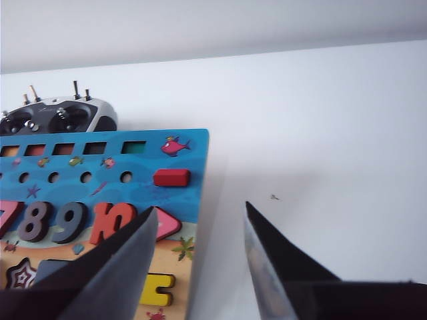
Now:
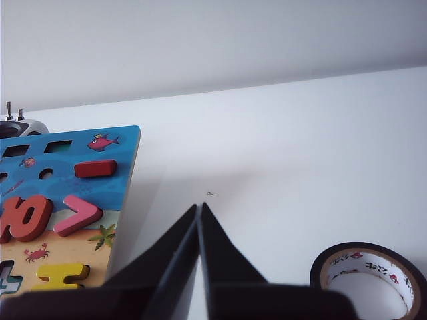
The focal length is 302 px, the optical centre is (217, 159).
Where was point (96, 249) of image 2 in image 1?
[179, 260]
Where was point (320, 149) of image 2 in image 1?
[392, 151]
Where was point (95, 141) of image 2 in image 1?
[167, 144]
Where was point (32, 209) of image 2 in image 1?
[120, 216]
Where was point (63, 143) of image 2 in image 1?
[138, 142]
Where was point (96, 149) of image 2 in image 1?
[169, 153]
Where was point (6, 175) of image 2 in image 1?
[89, 174]
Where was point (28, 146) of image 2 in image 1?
[105, 143]
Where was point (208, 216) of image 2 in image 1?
on the gripper
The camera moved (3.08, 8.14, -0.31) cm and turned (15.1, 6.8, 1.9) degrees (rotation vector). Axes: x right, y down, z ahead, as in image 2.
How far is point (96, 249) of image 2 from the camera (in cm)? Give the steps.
In image 1: (179, 260)
Lens distortion: small
Corrected for the turn = (179, 260) rotated by (-15.1, -6.8, -1.9) degrees = (139, 366)
Shift in y = 366 − 249 = 117 px
Pixels from centre = 366 − 159 = 207 px
Depth = (focal length × move down − pixels from centre × move ahead) ÷ shift = (302 × 8.14 − 207 × (-0.31)) ÷ 117 = (2458.28 − (-64.17)) ÷ 117 = 2522.45 ÷ 117 = 21.6 cm
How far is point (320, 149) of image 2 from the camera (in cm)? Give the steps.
In image 1: (392, 151)
Lens distortion: small
Corrected for the turn = (392, 151) rotated by (-15.1, -6.8, -1.9) degrees = (351, 225)
Shift in y = 225 − 149 = 76 px
Pixels from centre = 225 − 159 = 66 px
Depth = (focal length × move down − pixels from centre × move ahead) ÷ shift = (302 × 8.14 − 66 × (-0.31)) ÷ 76 = (2458.28 − (-20.46)) ÷ 76 = 2478.74 ÷ 76 = 32.6 cm
